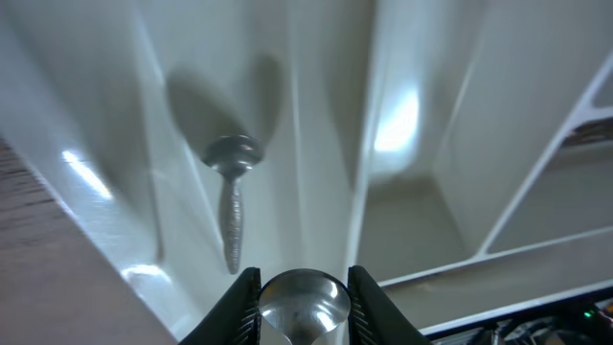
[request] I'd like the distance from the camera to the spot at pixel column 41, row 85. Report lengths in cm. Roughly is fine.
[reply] I'd say 11 cm.
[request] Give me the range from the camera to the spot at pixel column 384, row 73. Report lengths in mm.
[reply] I'd estimate 133 mm.
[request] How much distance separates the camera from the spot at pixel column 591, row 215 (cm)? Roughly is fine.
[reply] It's 20 cm away.
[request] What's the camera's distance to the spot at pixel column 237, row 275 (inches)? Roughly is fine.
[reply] About 8 in.
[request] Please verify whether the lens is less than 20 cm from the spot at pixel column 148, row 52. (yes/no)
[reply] yes
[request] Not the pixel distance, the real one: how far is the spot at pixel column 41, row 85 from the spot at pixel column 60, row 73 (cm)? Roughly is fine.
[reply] ~1 cm
